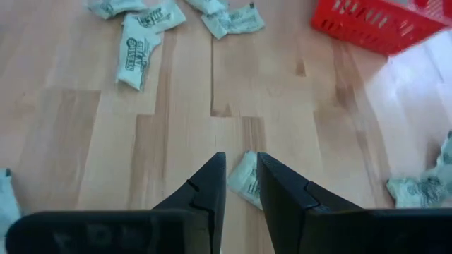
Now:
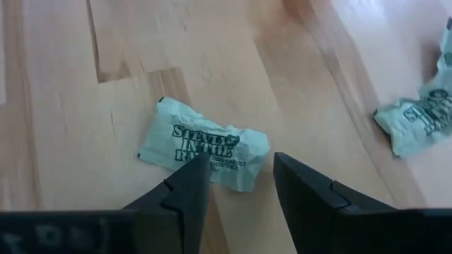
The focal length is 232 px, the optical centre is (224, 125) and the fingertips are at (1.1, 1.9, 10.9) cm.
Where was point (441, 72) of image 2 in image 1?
[438, 166]
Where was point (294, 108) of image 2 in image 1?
[332, 165]
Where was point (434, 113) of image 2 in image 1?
[429, 194]
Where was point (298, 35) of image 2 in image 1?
[342, 115]
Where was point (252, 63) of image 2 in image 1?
[309, 128]
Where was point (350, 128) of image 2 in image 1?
[368, 188]
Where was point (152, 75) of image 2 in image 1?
[245, 119]
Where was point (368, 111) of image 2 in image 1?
[382, 180]
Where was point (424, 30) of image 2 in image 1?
[431, 131]
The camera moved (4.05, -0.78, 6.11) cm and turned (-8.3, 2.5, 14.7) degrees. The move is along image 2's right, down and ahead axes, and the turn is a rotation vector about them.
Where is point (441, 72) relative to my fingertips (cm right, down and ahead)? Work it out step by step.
Match in image 1: (438, 166)
Lens distortion: small, but the parallax is too slight for a reliable depth
Depth by eye ~ 12.5 cm
Right of the camera ~ 11.9 cm
Down from the camera ~ -2.9 cm
From the fingertips = (right, down, depth) - fingertips = (11.9, -2.9, 12.5) - (1.1, 1.9, 10.9) = (10.8, -4.8, 1.6) cm
Between the fingers? no
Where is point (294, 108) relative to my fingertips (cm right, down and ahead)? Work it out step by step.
Match in image 1: (332, 165)
Lens distortion: small
With the camera's turn undone = (332, 165) rotated by (8.3, -2.5, -14.7) degrees = (322, 104)
Shift in x = 322 - 294 = 28 px
Pixels from centre = 322 - 224 = 98 px
Depth = (focal length * move right - pixels from centre * move ahead) / shift = (232 * 4.05 - 98 * 6.11) / 28 = (939.6 - 598.78) / 28 = 340.82 / 28 = 12.2 cm
Right of the camera = (x - centre x) * depth / focal length = (294 - 224) * 12.2 / 232 = 3.7 cm
Down from the camera = (y - centre y) * depth / focal length = (108 - 125) * 12.2 / 232 = -0.9 cm
From the fingertips = (right, down, depth) - fingertips = (3.7, -0.9, 12.2) - (1.1, 1.9, 10.9) = (2.6, -2.8, 1.3) cm
Between the fingers? no
